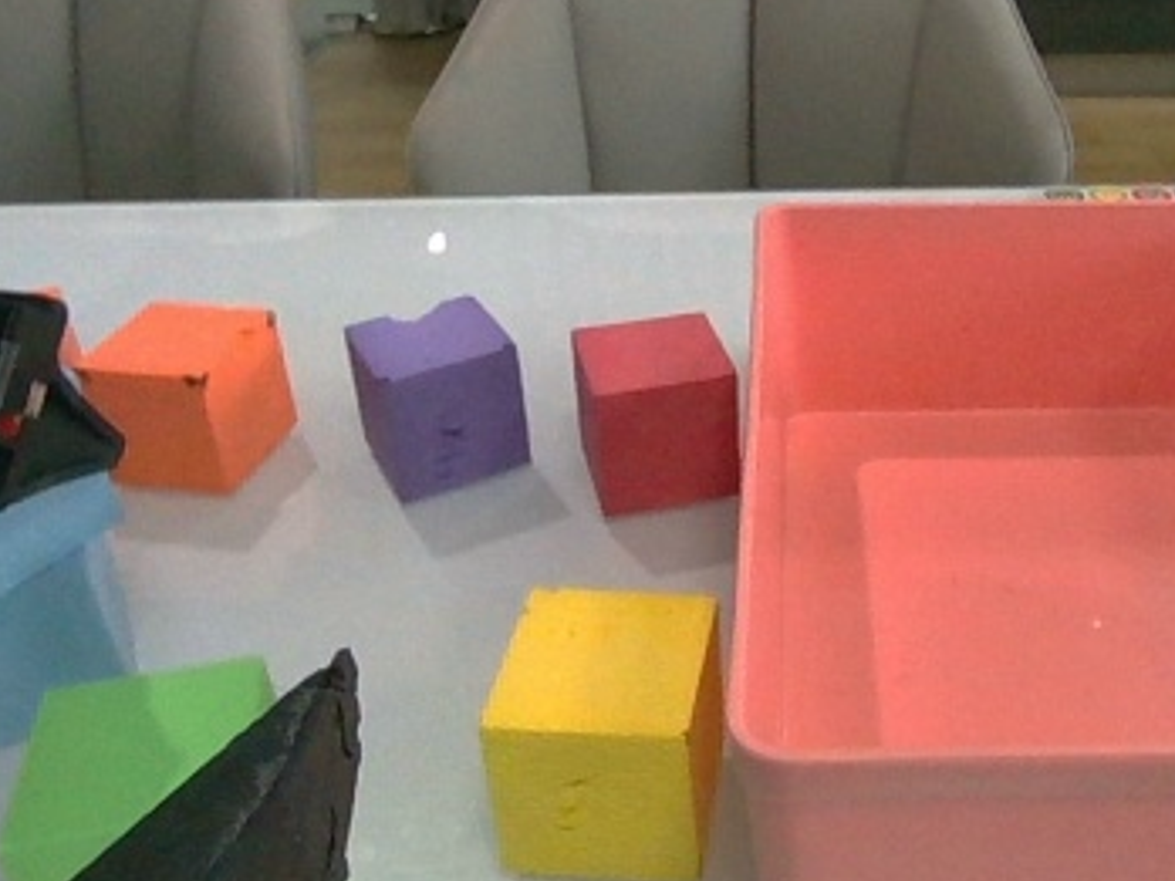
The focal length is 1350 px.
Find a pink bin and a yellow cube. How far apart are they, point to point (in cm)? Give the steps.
Pink bin: at (1142, 528), depth ≈ 54.7 cm
Yellow cube: at (602, 707), depth ≈ 38.0 cm
Gap in the image plane ≈ 20.4 cm
Depth gap = 54.7 - 38.0 = 16.7 cm
Distance = √(gap in the image plane² + depth gap²) = √(20.4² + 16.7²) = 26.4 cm
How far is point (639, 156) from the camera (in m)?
1.07
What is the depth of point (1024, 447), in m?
0.60
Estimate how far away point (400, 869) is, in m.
0.41
